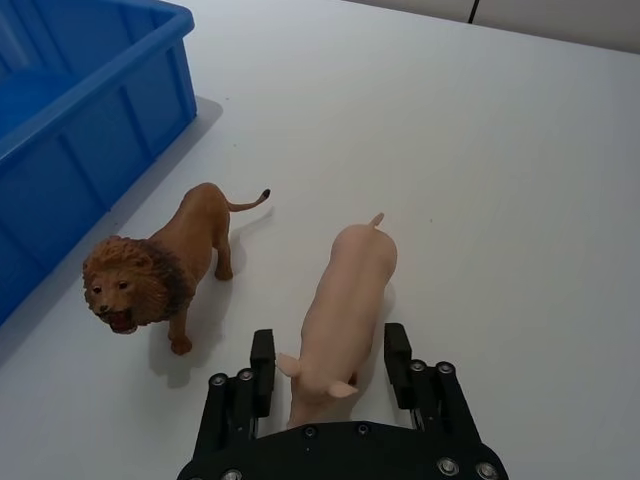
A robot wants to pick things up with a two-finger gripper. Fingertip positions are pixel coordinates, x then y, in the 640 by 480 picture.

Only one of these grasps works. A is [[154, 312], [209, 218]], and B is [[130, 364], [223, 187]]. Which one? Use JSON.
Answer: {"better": "B", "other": "too_narrow"}

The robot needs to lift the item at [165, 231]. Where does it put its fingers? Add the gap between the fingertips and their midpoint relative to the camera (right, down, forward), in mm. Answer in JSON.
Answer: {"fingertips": [[112, 358], [228, 188]], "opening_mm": 90, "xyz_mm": [-58, 8, 164]}

